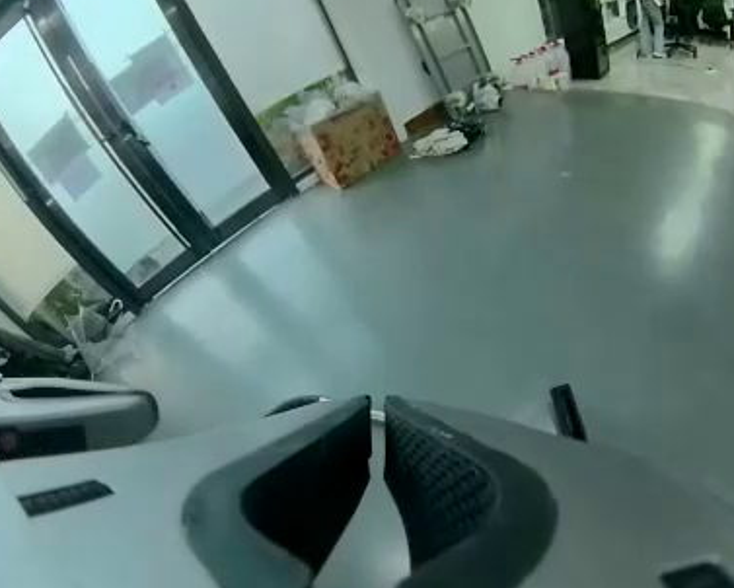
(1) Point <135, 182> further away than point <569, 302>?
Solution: Yes
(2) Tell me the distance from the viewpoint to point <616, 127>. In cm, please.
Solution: 122 cm
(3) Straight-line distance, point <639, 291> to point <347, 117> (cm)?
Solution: 184 cm
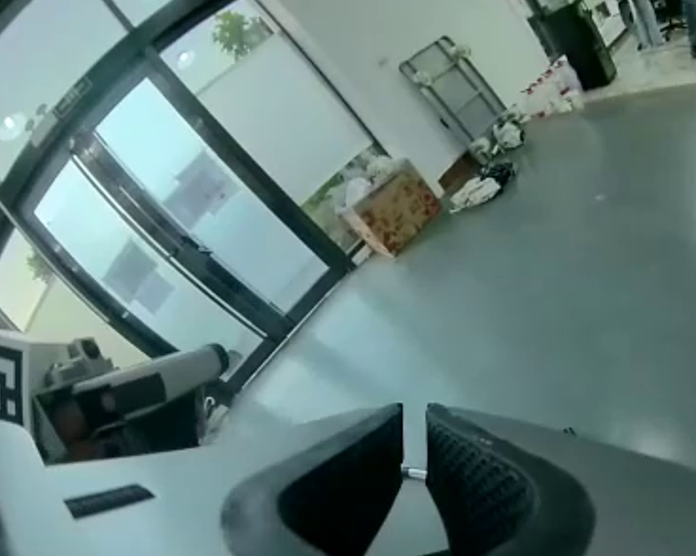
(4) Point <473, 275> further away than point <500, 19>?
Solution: No
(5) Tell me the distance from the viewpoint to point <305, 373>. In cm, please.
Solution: 185 cm
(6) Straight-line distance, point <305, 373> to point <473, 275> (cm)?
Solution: 122 cm
